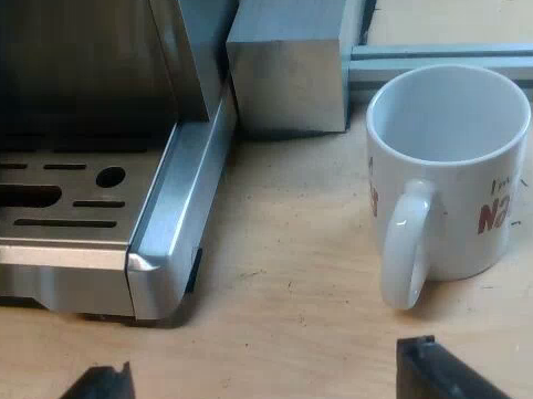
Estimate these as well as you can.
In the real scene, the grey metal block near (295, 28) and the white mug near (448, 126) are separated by 5.0 inches, point to point.
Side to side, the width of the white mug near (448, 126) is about 2.9 inches.
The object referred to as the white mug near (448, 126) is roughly 4.7 inches long.
